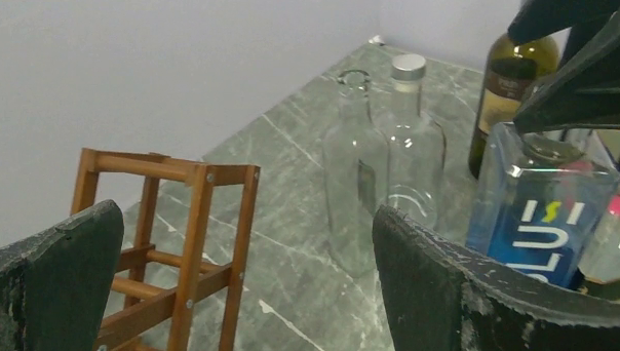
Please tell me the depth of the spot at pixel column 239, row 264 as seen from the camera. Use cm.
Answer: Close to 45.0 cm.
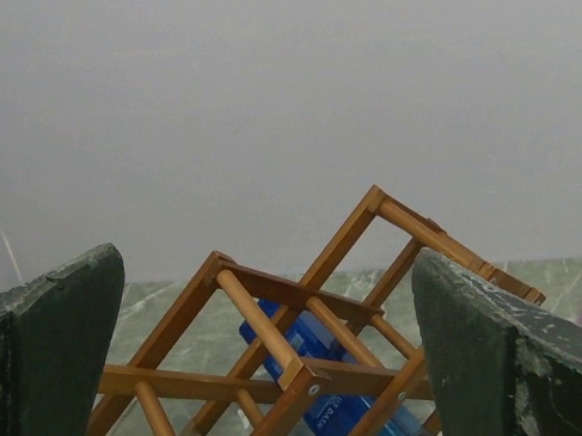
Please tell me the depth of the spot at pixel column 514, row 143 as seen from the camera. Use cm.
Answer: Close to 61.7 cm.
